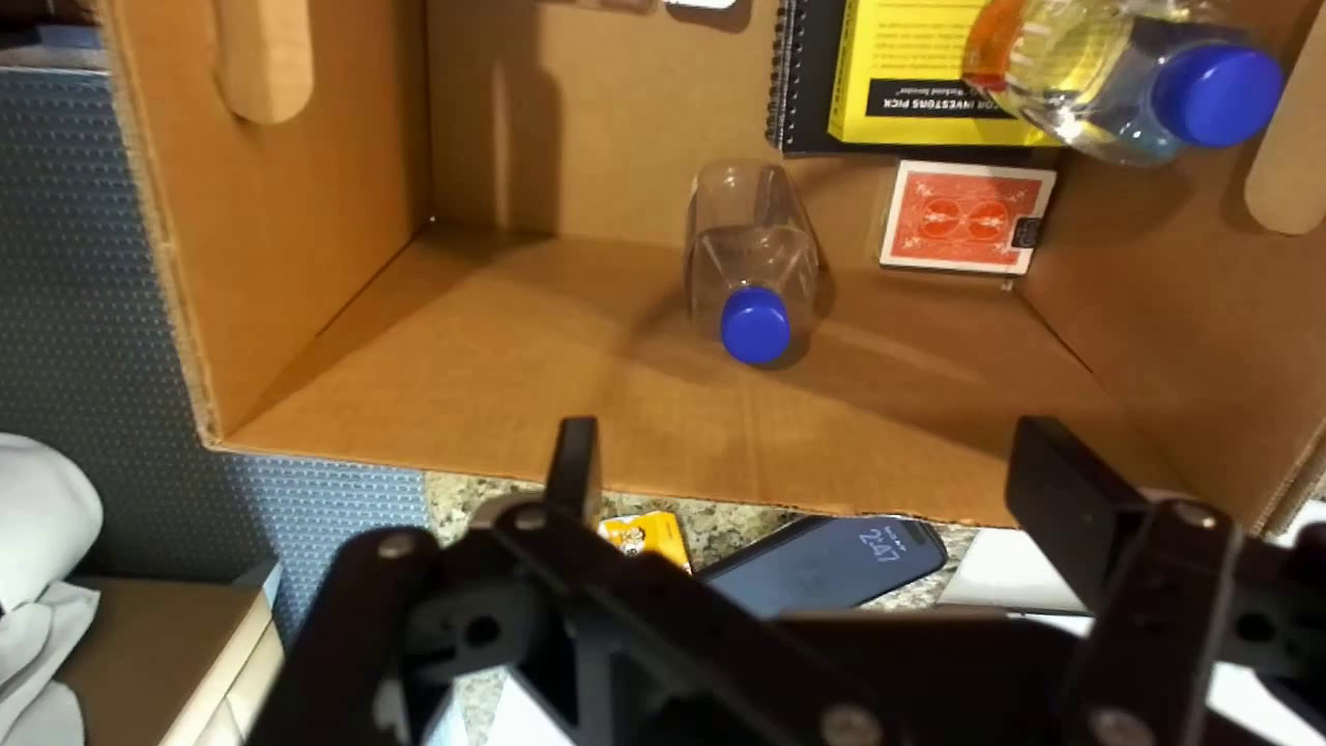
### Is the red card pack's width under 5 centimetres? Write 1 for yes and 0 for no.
0

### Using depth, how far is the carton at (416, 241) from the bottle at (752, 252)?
roughly 20.7 centimetres

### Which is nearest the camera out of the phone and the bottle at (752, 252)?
The nearer one is the bottle.

